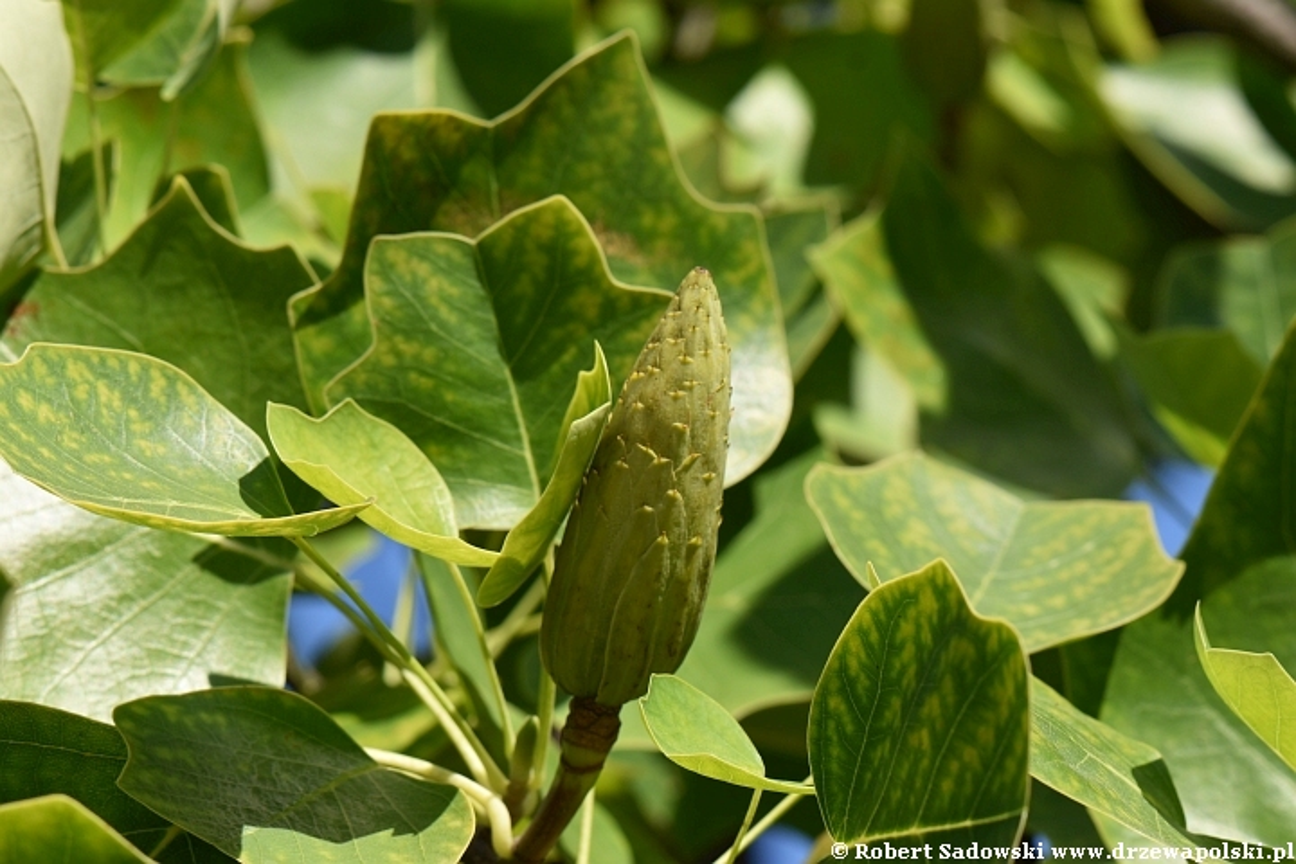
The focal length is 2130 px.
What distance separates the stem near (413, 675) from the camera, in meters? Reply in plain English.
The camera sees the stem near (413, 675) at a depth of 0.326 m.
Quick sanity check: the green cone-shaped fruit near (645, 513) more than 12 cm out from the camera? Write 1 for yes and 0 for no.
1
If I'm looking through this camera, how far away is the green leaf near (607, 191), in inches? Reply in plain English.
From the lens, the green leaf near (607, 191) is about 14.1 in away.
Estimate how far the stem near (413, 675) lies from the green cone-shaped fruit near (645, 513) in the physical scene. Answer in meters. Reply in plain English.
Between the green cone-shaped fruit near (645, 513) and the stem near (413, 675), the distance is 0.058 m.
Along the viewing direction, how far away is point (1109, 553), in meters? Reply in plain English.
Measured from the camera, point (1109, 553) is 0.355 m away.
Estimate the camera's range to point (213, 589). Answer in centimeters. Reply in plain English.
In camera coordinates, point (213, 589) has a depth of 34.8 cm.
